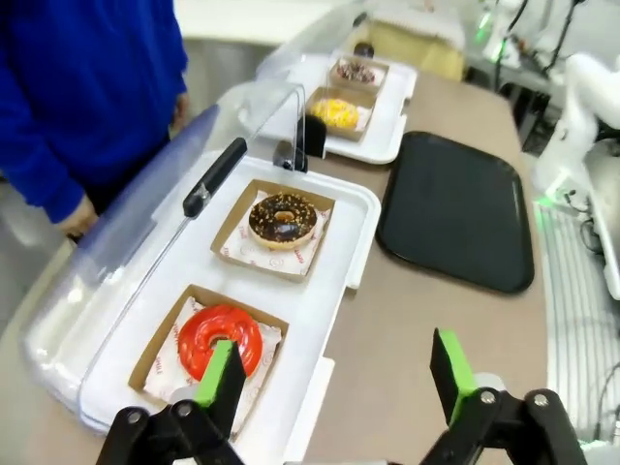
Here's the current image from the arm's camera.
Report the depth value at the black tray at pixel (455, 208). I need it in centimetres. 56.2 cm
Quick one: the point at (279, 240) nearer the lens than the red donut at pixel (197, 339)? nope
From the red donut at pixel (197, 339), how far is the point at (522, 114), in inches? 73.3 in
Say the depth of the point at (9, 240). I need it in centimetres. 142.1 cm
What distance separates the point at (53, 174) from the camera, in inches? 19.5 in
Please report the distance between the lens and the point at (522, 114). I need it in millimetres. 1526 mm
